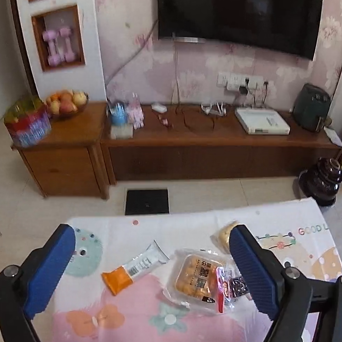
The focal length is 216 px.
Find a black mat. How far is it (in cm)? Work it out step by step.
Pixel: (148, 202)
Edges: (125, 202), (168, 201)
Size in pixels = √((168 - 125)² + (202 - 201)²) = 43 px
Real size ≈ 26.5 cm
Depth = focal length × real size / size in pixels = 216 × 26.5 / 43 = 133.1 cm
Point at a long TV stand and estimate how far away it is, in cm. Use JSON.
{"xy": [221, 152], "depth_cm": 122.2}
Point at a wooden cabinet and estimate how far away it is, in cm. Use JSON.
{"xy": [66, 163], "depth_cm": 111.2}
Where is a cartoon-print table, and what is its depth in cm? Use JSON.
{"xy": [116, 328], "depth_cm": 31.2}
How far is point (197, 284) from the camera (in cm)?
32.8
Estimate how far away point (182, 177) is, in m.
1.396
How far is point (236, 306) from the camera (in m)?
0.327
